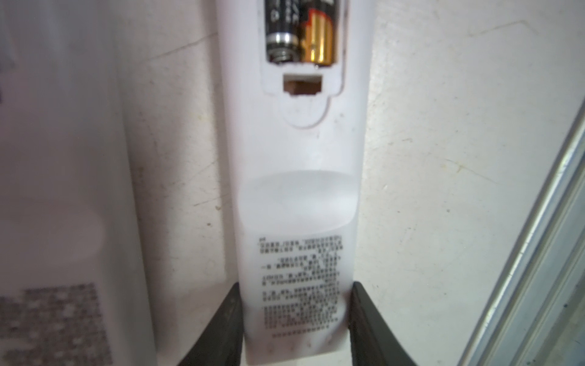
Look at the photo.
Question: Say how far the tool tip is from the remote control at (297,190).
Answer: 53 millimetres.

